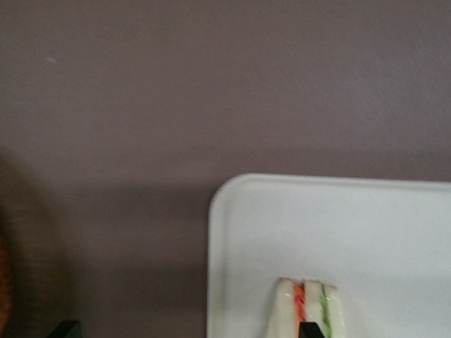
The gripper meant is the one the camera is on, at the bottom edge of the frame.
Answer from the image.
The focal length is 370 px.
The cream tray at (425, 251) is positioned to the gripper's right.
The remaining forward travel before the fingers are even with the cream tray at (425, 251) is 4.3 inches.
